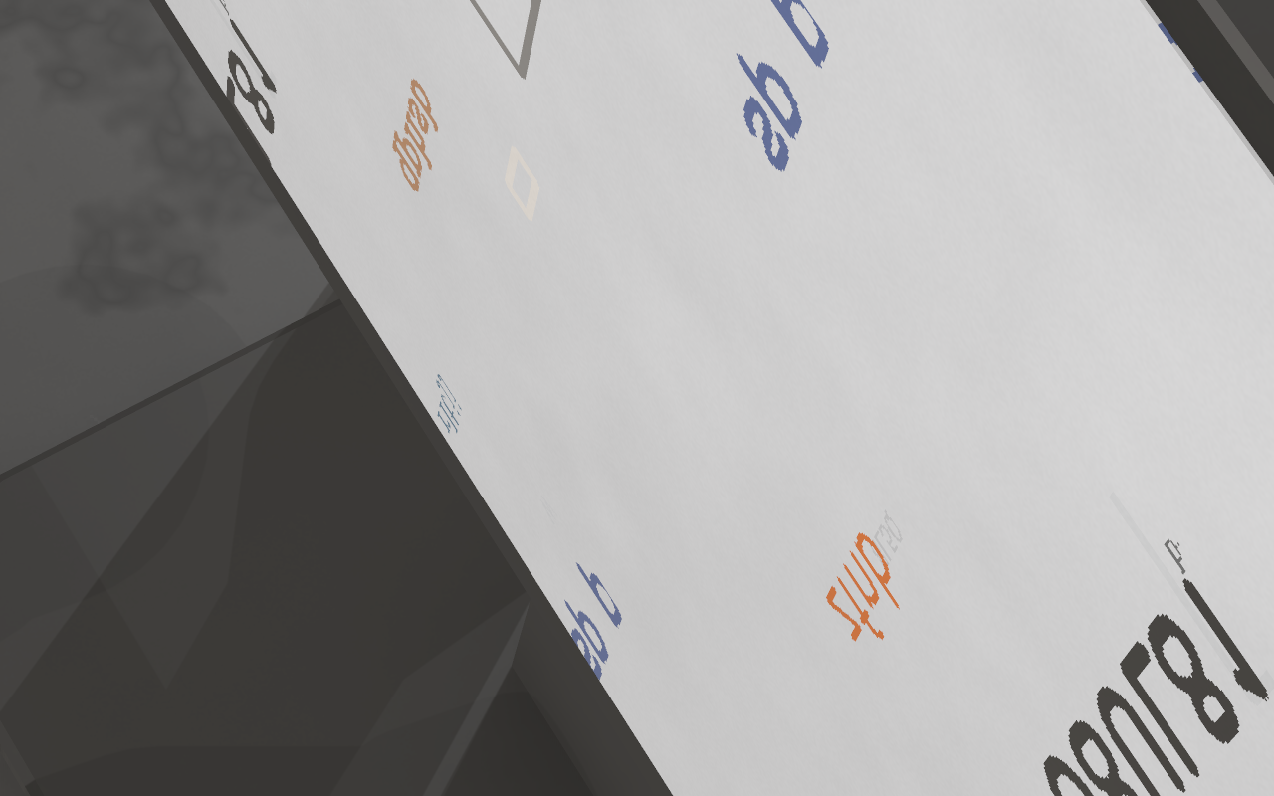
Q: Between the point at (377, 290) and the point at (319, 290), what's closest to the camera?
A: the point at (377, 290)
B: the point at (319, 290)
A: A
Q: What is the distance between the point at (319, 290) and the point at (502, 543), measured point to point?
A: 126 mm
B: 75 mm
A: A
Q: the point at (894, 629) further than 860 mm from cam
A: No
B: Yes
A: A
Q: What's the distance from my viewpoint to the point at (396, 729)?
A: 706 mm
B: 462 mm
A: A
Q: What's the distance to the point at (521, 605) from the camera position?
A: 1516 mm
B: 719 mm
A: B
